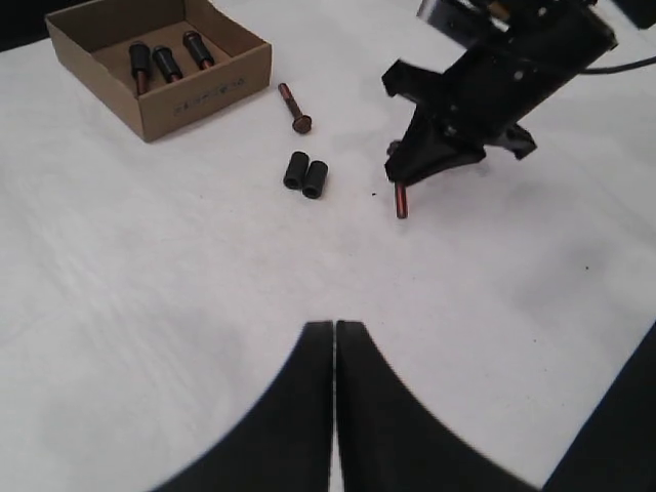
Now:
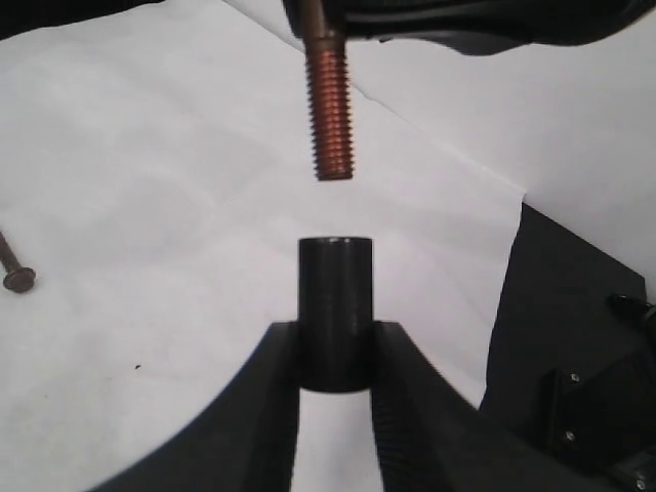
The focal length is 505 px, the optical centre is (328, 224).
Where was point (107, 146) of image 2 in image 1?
[362, 44]
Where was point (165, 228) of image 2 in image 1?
[401, 106]
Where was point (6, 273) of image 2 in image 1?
[294, 118]
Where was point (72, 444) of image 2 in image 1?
[329, 227]
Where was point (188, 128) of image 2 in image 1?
[426, 35]
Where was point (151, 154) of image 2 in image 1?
[394, 52]
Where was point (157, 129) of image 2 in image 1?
[401, 34]
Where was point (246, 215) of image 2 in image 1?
hidden
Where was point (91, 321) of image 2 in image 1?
[345, 158]
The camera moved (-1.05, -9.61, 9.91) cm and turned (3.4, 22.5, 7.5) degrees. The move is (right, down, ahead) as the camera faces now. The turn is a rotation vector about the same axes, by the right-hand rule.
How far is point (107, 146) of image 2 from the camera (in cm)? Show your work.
Same point in image 1: (362, 44)
Lens distortion: small
Without the rotation = (362, 44) rotated by (-3.4, -22.5, -7.5) degrees = (136, 78)
Disparity in y = 78 - 146 = -68 px
Pixels from centre = 78 - 224 = -146 px
Depth = (focal length * move down - pixels from centre * move ahead) / disparity = (505 * (-9.61) - (-146) * 9.91) / (-68) = (-4853.05 - (-1446.86)) / (-68) = -3406.19 / (-68) = 50.1 cm
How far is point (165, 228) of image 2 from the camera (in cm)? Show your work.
Same point in image 1: (401, 106)
Lens distortion: small
Without the rotation = (401, 106) rotated by (-3.4, -22.5, -7.5) degrees = (186, 139)
Disparity in y = 139 - 228 = -89 px
Pixels from centre = 139 - 224 = -85 px
Depth = (focal length * move down - pixels from centre * move ahead) / disparity = (505 * (-9.61) - (-85) * 9.91) / (-89) = (-4853.05 - (-842.35)) / (-89) = -4010.7 / (-89) = 45.1 cm
